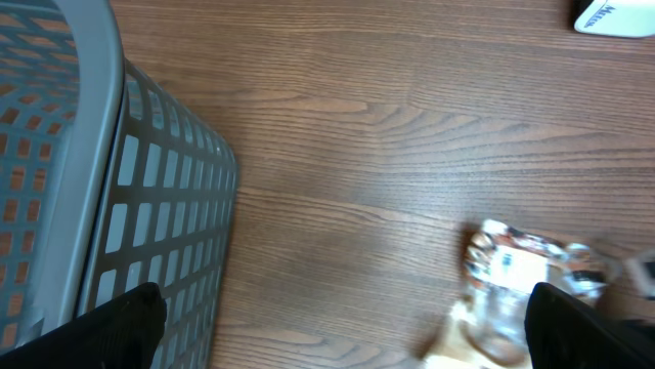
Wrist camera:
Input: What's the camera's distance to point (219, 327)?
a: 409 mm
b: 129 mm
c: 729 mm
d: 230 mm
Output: a
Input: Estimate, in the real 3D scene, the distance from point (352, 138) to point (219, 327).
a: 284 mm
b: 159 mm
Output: a
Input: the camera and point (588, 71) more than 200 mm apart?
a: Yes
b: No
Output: a
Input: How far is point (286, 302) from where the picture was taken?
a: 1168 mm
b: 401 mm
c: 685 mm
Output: b
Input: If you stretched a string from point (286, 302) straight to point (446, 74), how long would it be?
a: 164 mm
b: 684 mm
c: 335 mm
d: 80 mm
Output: c
